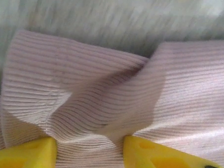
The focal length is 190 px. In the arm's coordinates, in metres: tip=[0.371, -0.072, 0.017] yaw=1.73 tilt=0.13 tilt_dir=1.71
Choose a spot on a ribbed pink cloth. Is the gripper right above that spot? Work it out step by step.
Ribbed pink cloth: at (88, 103)
Where the gripper would land: (88, 146)
Error right in the image: about 0.000 m
Error up in the image: about 0.028 m
Image right, in the arm's axes = (cos(yaw), sin(yaw)) = (cos(1.73), sin(1.73)) = (-0.159, 0.987)
Image up, in the arm's axes = (-sin(yaw), cos(yaw)) = (-0.987, -0.159)
Move = error right * image right + error up * image up = 0.000 * (-0.159, 0.987) + 0.028 * (-0.987, -0.159) = (-0.028, -0.004) m
Goal = tip + move = (0.371, -0.072) + (-0.028, -0.004) = (0.343, -0.076) m
Distance to move = sqrt((-0.028)^2 + (-0.004)^2) = 0.028 m
Lined up (within 0.02 m)? 0.028 >= 0.02, so no
